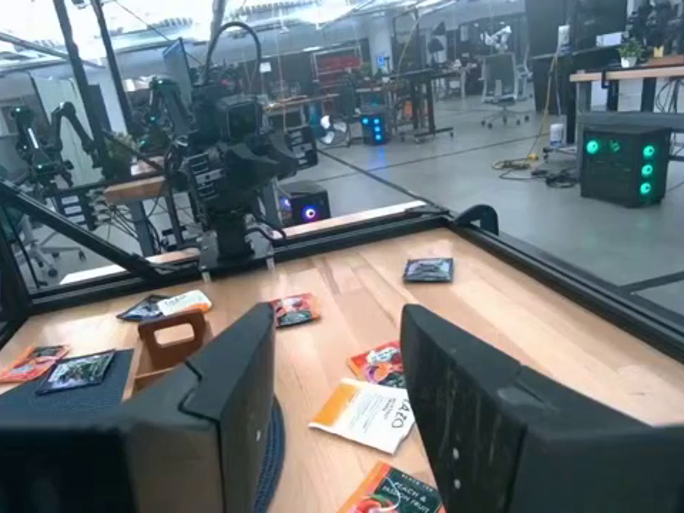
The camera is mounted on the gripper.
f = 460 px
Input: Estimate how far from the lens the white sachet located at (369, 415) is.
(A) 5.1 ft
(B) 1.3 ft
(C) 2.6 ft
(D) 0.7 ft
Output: (B) 1.3 ft
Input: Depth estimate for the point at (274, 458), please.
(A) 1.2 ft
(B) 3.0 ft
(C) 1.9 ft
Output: (A) 1.2 ft
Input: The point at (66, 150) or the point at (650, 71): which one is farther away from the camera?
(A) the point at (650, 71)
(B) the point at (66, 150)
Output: (A) the point at (650, 71)
